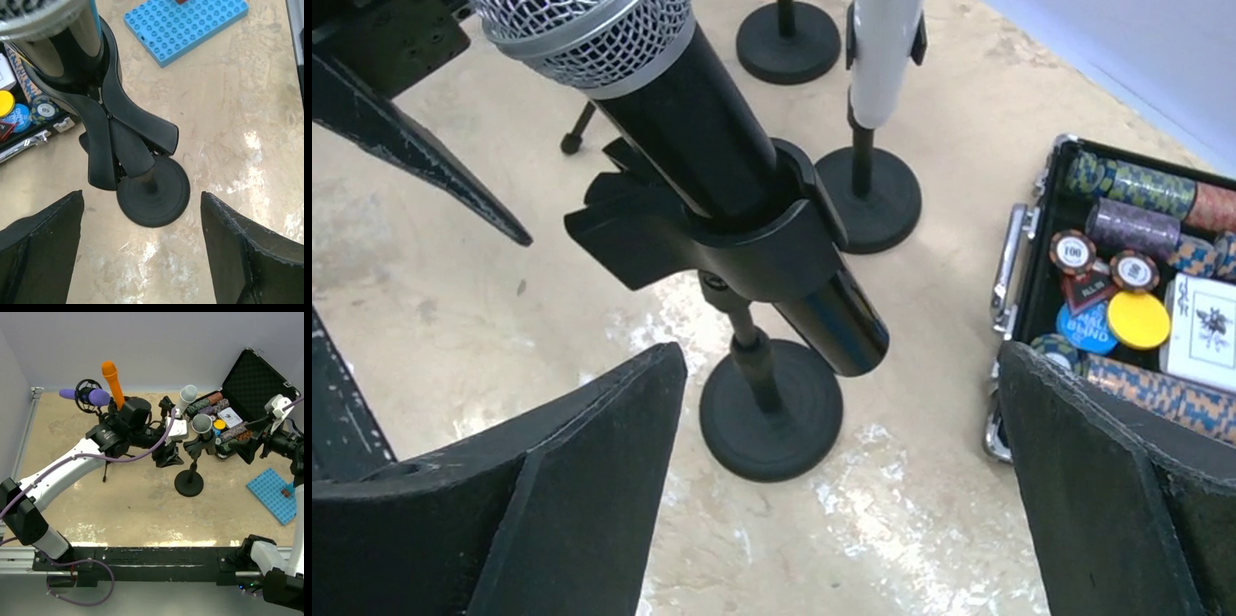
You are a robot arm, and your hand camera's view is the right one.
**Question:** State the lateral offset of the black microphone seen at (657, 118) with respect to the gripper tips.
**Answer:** Left: 4.8 centimetres

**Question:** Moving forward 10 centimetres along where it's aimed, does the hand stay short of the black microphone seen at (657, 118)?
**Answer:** No

